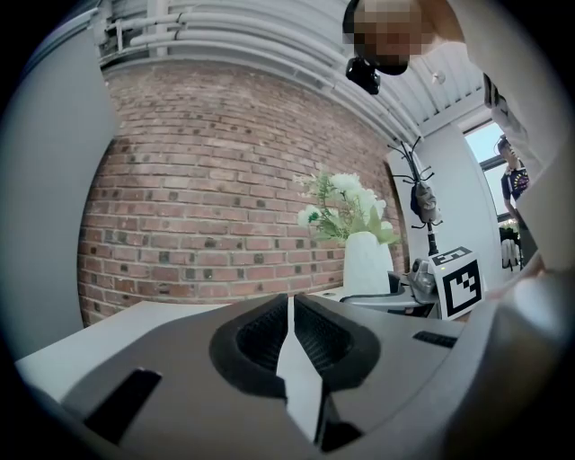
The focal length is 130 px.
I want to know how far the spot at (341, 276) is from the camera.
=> 68.0 centimeters
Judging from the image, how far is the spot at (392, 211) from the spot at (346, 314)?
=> 141.7 centimeters
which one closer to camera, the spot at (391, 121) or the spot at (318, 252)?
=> the spot at (318, 252)
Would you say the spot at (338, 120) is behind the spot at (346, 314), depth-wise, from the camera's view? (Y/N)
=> Y
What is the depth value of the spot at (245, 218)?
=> 53.1 centimeters
